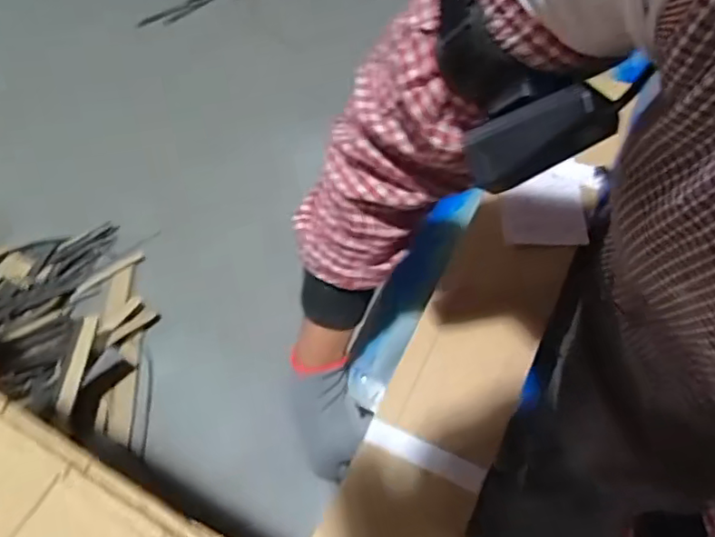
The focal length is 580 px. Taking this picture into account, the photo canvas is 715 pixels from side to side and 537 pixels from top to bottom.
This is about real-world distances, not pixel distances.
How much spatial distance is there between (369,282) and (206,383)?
1126 mm

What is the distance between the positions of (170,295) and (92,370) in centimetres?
29.5

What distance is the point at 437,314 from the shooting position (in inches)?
20.28

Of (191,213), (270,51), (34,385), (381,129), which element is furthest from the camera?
(270,51)

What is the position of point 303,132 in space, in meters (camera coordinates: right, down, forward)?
(-0.172, -0.433, 1.846)

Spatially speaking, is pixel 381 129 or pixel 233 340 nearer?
pixel 381 129

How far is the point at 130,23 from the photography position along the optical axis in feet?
6.520

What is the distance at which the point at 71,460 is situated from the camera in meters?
0.492

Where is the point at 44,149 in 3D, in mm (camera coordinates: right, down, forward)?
(-965, -366, 1773)

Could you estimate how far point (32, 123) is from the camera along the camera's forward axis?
5.914 ft

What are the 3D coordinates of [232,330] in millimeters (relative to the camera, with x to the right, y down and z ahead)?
(-330, 163, 1536)

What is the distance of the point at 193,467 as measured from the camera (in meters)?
1.325

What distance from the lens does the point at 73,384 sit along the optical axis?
1.236m

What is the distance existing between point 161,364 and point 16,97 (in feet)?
3.481

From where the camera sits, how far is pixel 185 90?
6.087ft

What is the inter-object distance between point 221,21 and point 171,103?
1.120 feet

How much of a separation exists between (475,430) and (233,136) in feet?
5.031

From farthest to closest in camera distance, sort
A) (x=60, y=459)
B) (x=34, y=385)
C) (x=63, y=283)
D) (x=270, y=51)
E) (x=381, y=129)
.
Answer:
(x=270, y=51)
(x=63, y=283)
(x=34, y=385)
(x=60, y=459)
(x=381, y=129)

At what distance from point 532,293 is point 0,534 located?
473mm

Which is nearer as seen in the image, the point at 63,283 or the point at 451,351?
the point at 451,351

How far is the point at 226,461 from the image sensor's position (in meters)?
1.360

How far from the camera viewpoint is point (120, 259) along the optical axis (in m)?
1.543
